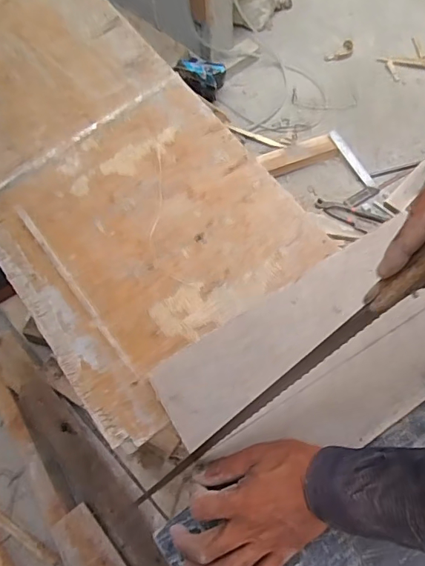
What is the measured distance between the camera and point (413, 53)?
5.019 ft

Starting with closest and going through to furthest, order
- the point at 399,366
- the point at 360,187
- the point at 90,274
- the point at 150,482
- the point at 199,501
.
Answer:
1. the point at 199,501
2. the point at 399,366
3. the point at 90,274
4. the point at 150,482
5. the point at 360,187

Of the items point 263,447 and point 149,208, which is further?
point 149,208

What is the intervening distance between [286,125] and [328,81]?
23.3 cm

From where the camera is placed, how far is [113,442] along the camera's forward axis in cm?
50.8

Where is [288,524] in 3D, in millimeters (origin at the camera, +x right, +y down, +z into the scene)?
(68, 211, 400)

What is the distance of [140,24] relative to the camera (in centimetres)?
160.4

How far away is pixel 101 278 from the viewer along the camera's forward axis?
57.2cm

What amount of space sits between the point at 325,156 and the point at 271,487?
3.706 ft

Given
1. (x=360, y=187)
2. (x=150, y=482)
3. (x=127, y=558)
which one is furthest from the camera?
(x=360, y=187)

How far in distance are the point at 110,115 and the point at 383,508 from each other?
56.4 cm

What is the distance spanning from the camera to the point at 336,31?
5.316 feet

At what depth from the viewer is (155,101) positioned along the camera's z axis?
66.1cm

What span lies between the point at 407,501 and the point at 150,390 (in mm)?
284

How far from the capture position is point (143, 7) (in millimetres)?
1666

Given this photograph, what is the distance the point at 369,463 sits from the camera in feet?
1.206

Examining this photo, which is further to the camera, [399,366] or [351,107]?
[351,107]

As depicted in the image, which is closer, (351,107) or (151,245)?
(151,245)

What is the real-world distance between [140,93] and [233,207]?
21.7 cm

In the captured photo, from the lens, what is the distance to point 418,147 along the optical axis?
1373 mm

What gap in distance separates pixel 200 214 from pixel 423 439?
1.150 ft

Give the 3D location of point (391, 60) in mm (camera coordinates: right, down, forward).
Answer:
(588, -716, 1524)

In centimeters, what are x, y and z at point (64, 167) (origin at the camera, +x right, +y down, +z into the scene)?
(-17.8, -14.2, 63.3)
